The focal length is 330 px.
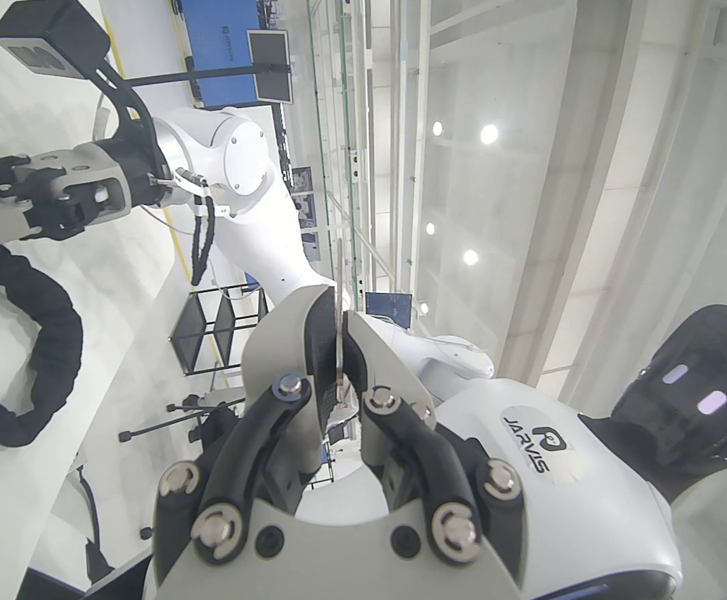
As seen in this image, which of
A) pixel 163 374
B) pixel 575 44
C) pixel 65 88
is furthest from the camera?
pixel 575 44

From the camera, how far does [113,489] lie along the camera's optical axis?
4.212ft

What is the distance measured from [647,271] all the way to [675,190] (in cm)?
104.0

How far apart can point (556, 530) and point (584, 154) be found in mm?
5282

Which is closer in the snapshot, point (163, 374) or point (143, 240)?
point (143, 240)

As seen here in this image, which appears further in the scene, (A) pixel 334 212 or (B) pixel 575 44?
(A) pixel 334 212

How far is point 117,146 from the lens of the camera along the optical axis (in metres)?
0.241

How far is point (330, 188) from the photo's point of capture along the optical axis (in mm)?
5796

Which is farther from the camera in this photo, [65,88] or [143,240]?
[143,240]

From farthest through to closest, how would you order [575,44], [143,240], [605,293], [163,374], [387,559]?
[605,293]
[575,44]
[163,374]
[143,240]
[387,559]

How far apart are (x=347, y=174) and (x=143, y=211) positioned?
5.617 m

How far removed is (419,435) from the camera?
79 millimetres

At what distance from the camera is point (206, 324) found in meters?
2.770

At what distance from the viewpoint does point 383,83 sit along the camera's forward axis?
5095 mm

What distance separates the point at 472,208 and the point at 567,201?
4.144 feet

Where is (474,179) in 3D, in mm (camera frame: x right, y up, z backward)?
(1649, 1803, -5002)

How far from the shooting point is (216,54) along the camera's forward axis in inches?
136.02

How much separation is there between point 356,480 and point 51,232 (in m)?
0.427

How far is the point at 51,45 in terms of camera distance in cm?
15.3

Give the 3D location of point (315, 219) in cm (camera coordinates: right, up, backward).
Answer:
(-85.1, 144.6, -582.9)

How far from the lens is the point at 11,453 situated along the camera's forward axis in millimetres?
191

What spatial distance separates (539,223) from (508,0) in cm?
284.0

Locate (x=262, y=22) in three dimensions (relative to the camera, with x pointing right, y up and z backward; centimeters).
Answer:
(-113.6, 313.9, -354.7)
